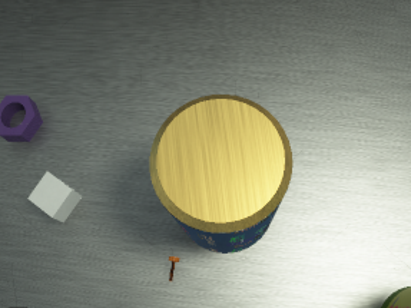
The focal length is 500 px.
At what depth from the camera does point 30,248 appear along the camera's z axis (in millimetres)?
339

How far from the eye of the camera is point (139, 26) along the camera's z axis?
0.38 metres

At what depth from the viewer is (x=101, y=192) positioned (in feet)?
1.14

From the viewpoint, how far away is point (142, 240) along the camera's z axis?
1.104 feet

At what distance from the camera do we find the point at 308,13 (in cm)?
37.8

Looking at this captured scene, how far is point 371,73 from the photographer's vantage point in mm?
361

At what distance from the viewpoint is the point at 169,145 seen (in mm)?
226
